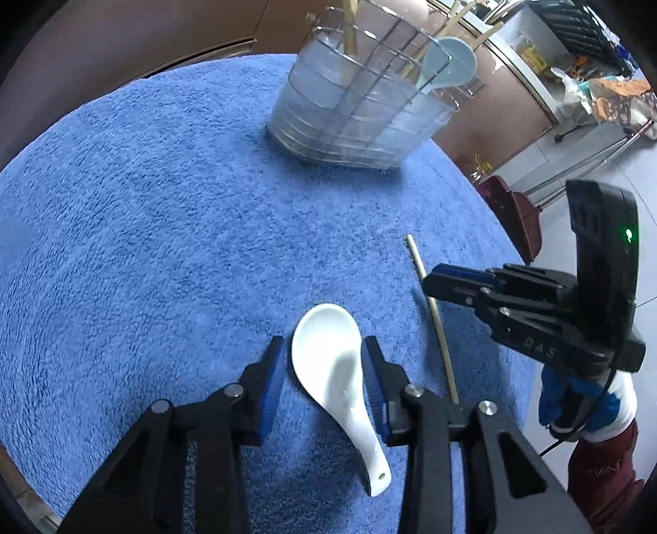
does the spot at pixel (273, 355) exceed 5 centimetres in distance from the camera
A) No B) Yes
B)
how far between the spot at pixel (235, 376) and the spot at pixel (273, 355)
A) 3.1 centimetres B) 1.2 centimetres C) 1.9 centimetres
A)
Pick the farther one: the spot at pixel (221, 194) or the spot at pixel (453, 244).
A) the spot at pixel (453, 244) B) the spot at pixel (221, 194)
A)
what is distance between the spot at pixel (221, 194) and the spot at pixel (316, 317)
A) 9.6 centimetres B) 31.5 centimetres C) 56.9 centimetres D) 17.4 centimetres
A)
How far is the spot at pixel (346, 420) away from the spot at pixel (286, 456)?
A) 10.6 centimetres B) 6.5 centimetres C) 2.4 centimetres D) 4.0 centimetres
D)
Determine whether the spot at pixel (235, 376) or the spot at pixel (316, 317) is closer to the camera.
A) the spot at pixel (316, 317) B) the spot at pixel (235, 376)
B)
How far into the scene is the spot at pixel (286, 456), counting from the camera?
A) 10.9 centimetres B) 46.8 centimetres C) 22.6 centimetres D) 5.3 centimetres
A)
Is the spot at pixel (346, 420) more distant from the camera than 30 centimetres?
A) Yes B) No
B)
